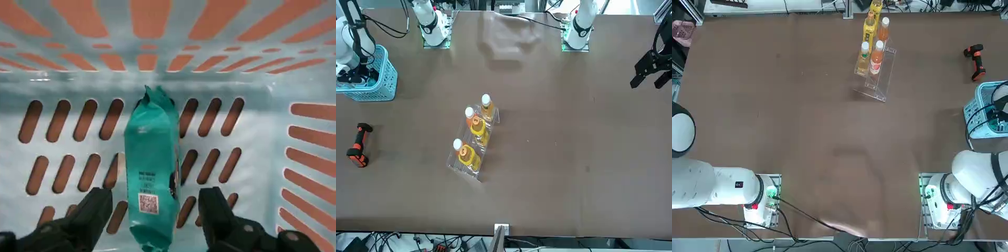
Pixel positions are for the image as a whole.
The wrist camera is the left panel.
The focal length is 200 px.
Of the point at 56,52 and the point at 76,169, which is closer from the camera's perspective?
the point at 56,52

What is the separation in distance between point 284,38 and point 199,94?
0.10m

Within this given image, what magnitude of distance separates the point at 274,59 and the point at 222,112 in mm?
78

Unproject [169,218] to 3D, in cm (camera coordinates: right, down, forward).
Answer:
(0.0, 6.4, 14.4)

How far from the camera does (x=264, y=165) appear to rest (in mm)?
200

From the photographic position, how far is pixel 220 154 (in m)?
0.19

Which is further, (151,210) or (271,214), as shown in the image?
(271,214)

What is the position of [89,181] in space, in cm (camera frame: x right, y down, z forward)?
(-7.2, 4.8, 18.2)

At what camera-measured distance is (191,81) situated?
17.6 cm

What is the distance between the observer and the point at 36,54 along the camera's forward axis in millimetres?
96

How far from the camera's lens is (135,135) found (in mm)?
139

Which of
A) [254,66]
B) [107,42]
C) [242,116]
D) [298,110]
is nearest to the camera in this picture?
[107,42]

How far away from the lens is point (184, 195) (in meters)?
0.20

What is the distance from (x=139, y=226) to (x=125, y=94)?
4.13 inches

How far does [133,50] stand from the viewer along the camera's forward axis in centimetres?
9.3

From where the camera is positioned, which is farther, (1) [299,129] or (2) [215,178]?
(2) [215,178]

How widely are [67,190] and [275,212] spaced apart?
196mm

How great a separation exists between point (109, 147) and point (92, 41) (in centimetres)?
11.5

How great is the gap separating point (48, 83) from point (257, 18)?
161 millimetres

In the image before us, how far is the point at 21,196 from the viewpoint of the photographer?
176mm

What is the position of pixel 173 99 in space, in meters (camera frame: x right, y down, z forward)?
(0.003, -0.026, 0.178)

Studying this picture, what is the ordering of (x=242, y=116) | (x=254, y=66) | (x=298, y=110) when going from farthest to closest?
(x=242, y=116) > (x=298, y=110) > (x=254, y=66)

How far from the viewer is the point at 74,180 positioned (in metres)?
0.18
